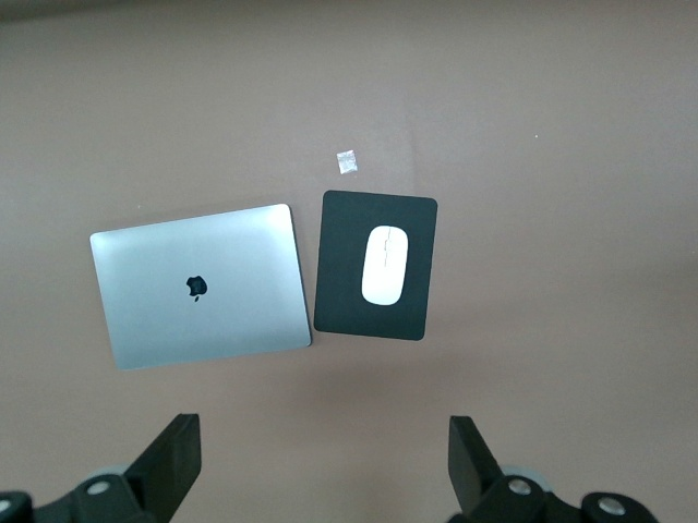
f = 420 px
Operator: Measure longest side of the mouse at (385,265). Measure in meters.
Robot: Around 0.112 m long.
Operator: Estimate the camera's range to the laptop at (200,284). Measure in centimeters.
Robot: I'd say 60.3 cm.
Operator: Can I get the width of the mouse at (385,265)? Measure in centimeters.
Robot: About 5.8 cm, judging by the image.
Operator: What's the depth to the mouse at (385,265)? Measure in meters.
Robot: The depth is 0.607 m.
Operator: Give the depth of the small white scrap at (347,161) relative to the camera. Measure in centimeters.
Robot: It's about 59.4 cm away.
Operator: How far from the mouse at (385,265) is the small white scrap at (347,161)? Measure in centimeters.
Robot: Straight line: 15.6 cm.
